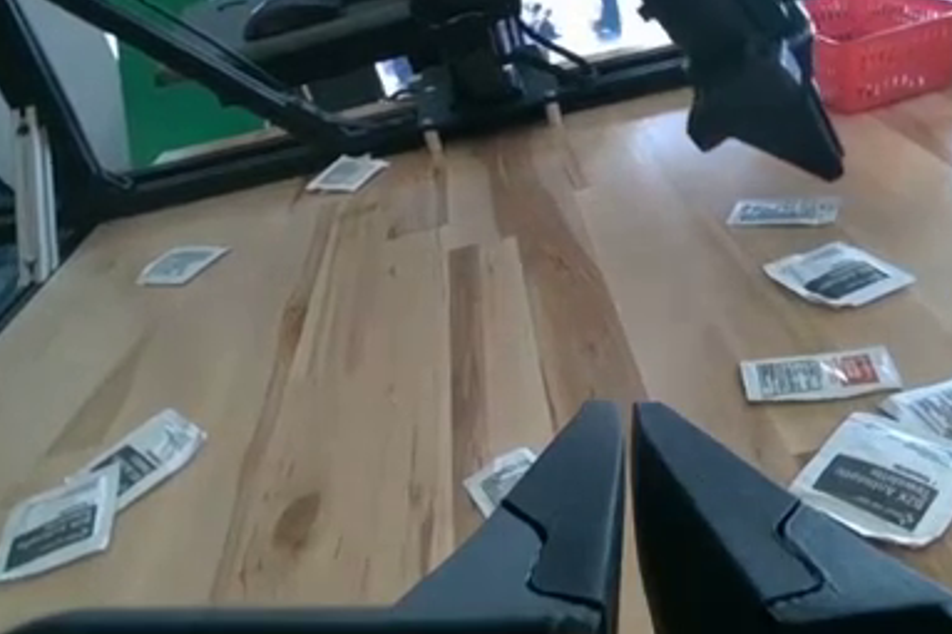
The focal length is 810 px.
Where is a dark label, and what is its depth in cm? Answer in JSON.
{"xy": [866, 483], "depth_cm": 28.3}
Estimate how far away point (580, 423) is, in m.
0.097
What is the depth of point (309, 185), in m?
0.677
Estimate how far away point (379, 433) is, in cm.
36.6
